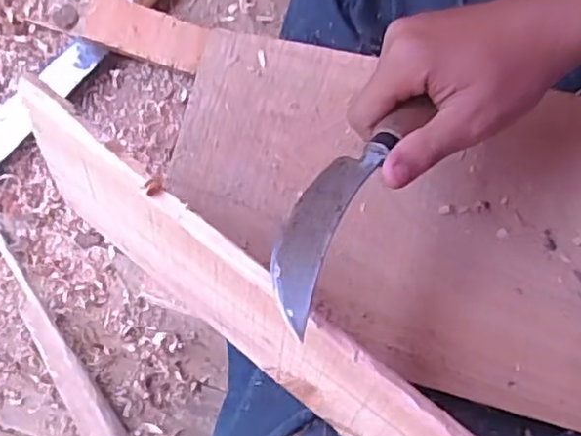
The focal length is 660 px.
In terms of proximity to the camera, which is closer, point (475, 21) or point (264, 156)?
point (475, 21)

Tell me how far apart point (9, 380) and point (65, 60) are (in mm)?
303

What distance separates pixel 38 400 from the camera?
0.578 metres

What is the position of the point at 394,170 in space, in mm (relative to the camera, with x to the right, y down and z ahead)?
(50, -22, 321)

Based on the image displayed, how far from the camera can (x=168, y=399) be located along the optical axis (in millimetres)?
588

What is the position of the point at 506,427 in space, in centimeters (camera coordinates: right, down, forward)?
(13.4, 13.1, 41.5)

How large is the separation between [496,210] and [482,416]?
12.9 centimetres

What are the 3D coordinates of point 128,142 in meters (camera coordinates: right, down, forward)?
(-0.156, -0.072, 0.632)

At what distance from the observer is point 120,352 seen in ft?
1.946

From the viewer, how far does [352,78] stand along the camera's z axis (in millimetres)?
453

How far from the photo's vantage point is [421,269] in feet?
1.381

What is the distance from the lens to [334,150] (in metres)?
0.443

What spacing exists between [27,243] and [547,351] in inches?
17.61

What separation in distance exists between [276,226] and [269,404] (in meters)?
0.114

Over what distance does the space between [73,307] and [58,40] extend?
0.855ft

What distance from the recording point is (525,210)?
16.38 inches

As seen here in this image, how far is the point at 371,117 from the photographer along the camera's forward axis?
1.130ft

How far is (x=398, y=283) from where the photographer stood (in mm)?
421

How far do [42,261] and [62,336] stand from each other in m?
0.072
